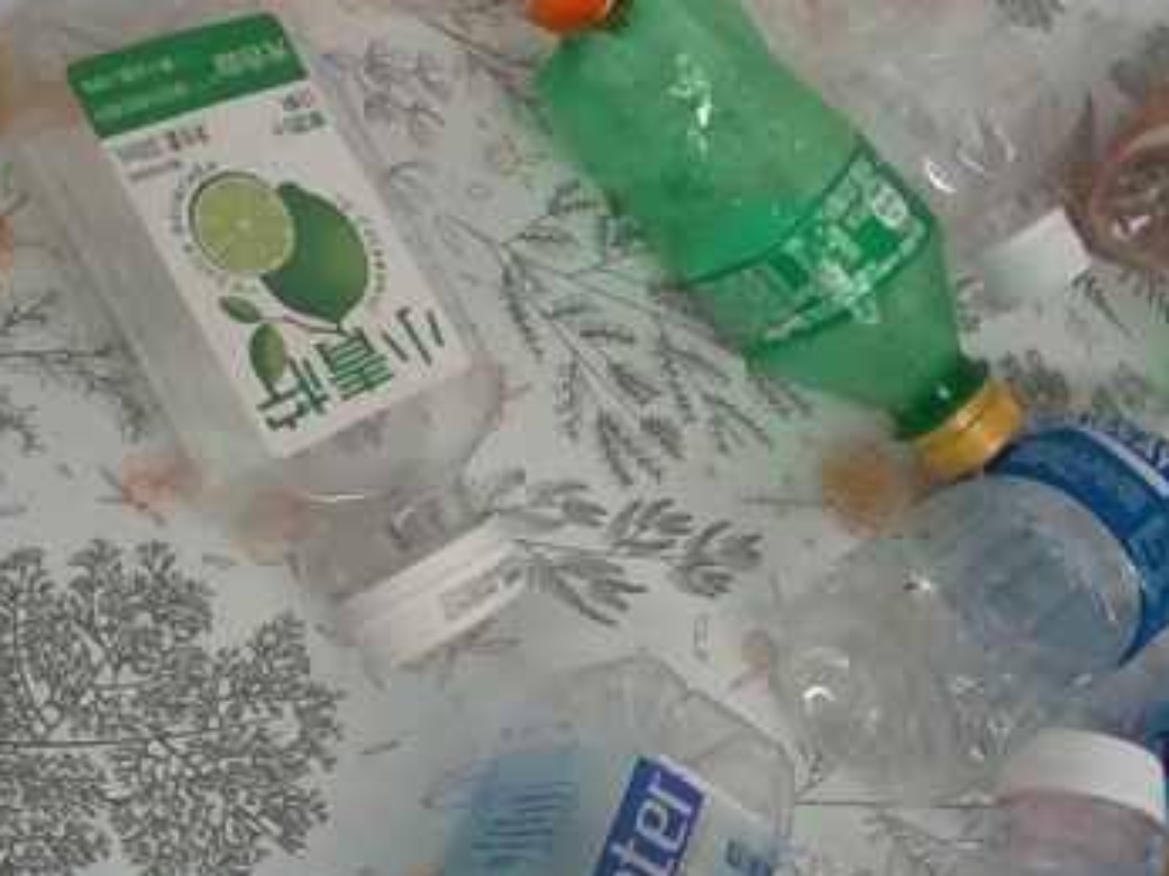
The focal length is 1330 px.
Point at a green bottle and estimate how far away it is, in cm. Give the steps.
Pixel: (749, 183)
Edges: (604, 26), (994, 454)
Apparent size = sqrt((994 - 604)**2 + (454 - 26)**2) = 579 px
True size ~ 15.6 cm
Depth = focal length * true size / apparent size = 1330 * 15.6 / 579 = 35.8 cm
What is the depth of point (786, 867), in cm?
33.5
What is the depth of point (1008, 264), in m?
0.394
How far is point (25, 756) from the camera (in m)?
0.264
